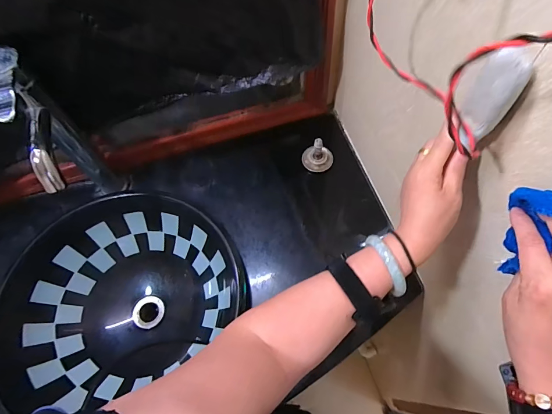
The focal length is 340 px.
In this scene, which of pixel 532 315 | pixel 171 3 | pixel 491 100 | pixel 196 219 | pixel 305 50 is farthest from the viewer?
pixel 196 219

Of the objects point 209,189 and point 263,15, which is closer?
point 263,15

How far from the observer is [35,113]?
50.5cm

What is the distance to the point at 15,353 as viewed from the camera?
59.0 cm

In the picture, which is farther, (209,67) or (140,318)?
(140,318)

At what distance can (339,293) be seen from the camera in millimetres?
337

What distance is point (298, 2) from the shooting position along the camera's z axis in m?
0.51

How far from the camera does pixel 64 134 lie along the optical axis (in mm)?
598

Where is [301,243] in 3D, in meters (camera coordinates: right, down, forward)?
(0.049, 0.070, 0.647)

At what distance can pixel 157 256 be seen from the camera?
0.73 metres

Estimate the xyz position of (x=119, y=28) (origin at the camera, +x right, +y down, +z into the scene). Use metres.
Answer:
(-0.233, -0.268, 0.525)

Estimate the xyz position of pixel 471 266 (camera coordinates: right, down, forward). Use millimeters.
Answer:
(264, 80, 438)

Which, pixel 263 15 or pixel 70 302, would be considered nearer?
pixel 263 15

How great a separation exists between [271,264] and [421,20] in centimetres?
44.9

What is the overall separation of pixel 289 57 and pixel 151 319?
556 millimetres

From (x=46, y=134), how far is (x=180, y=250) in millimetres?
309

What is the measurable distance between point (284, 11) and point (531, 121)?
38.3 centimetres

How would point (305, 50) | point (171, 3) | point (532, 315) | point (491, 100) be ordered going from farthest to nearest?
point (305, 50) → point (171, 3) → point (491, 100) → point (532, 315)

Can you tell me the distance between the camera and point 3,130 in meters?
0.59

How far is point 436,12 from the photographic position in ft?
1.19

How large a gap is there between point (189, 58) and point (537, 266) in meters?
0.56

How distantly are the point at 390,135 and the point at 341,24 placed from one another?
21.5 centimetres

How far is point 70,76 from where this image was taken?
0.56m
